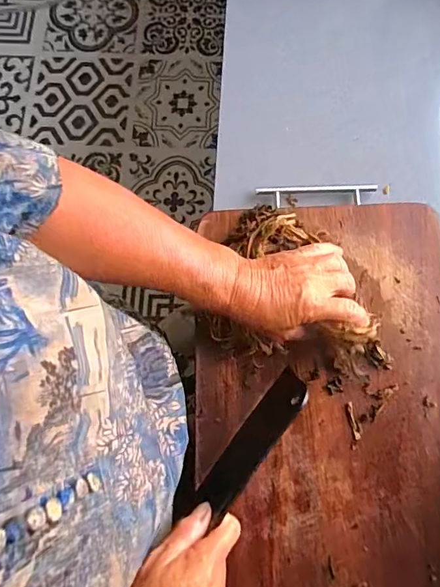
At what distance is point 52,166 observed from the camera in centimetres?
31.2

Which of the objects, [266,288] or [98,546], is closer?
[98,546]

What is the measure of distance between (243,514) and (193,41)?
4.991 feet

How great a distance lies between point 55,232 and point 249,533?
331mm

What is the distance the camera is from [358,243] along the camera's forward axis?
0.478 metres

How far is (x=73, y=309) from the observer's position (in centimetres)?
29.8

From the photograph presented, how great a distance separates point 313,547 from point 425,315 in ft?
0.835

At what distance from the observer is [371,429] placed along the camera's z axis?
0.445 m

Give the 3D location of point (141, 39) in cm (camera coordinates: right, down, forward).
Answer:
(-25.7, -88.9, 152.4)

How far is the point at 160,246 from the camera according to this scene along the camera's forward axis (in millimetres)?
362

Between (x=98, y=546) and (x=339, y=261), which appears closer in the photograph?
(x=98, y=546)

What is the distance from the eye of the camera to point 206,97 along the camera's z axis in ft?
4.753

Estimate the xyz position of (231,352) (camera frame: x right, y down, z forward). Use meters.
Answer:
(0.018, 0.056, 0.461)

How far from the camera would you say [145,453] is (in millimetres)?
343

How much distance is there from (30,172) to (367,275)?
0.337m

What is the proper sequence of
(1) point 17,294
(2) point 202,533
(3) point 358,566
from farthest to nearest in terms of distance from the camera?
1. (3) point 358,566
2. (2) point 202,533
3. (1) point 17,294

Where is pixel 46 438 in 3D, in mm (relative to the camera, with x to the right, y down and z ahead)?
(-86, 73, 260)

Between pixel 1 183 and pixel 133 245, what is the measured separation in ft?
0.311

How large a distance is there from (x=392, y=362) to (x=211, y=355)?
0.621 feet

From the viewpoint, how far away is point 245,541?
44.9 cm

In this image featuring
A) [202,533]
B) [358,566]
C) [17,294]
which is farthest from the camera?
[358,566]

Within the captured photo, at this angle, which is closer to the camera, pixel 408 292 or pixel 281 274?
pixel 281 274

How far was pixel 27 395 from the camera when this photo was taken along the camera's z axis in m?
0.249
